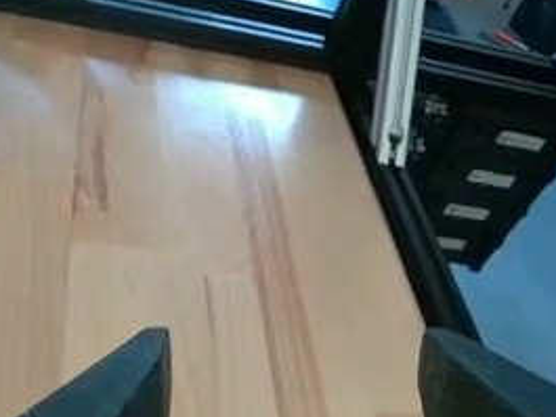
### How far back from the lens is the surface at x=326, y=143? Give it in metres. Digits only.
0.471

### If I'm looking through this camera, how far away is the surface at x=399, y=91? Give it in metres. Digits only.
0.479

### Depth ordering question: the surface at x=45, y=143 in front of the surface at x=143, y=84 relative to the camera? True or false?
true

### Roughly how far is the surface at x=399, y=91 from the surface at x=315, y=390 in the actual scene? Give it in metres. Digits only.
0.243

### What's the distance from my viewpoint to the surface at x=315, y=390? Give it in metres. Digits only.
0.313

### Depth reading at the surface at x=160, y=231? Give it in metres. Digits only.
0.355

